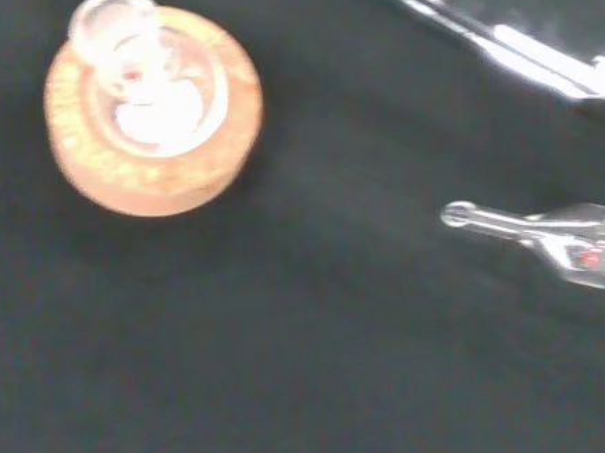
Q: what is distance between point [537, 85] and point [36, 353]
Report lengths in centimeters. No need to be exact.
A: I get 25 cm.
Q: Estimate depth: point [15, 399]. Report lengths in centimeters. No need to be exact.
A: Estimated at 32 cm.
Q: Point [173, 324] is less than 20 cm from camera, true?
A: No.
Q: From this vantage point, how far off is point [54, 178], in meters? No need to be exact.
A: About 0.34 m from the camera.
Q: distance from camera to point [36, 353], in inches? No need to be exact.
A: Depth: 13 in.
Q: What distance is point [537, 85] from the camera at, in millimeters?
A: 405 mm.
